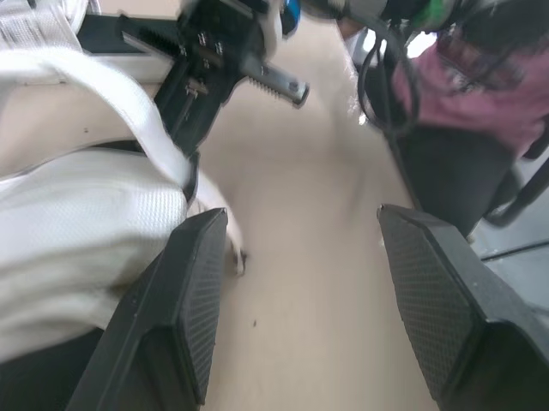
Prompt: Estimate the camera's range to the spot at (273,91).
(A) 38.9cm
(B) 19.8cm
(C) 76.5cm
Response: B

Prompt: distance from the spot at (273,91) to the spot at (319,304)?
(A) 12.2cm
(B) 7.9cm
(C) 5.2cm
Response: A

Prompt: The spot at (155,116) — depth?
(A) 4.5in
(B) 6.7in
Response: A

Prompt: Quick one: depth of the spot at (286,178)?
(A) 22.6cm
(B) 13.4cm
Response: A

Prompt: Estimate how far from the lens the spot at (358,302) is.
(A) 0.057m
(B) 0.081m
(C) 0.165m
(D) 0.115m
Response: C

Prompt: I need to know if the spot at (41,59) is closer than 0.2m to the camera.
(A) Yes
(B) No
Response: A

